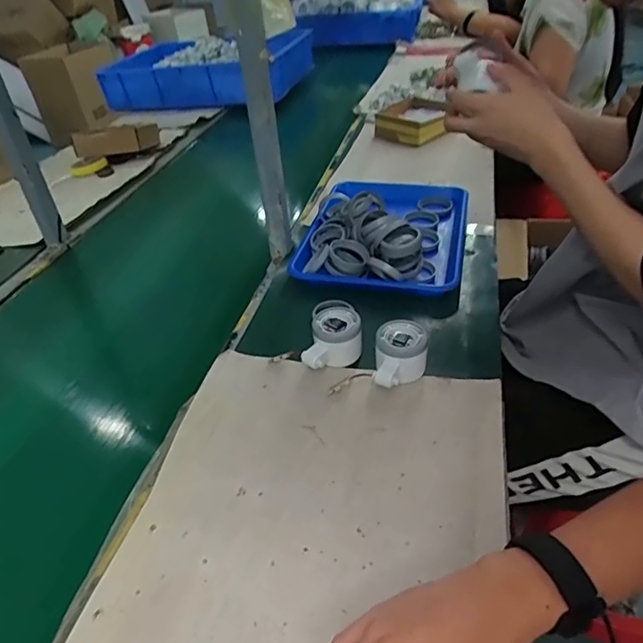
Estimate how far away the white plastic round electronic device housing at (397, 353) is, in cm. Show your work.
Edges: (400, 319), (400, 384)
Real size ≈ 7.5 cm
Size in the image = 384 - 319 = 65 px
Focal length ≈ 520 px
Distance = focal length · real size / size in the image = 520 · 7.5 / 65 = 60.0 cm
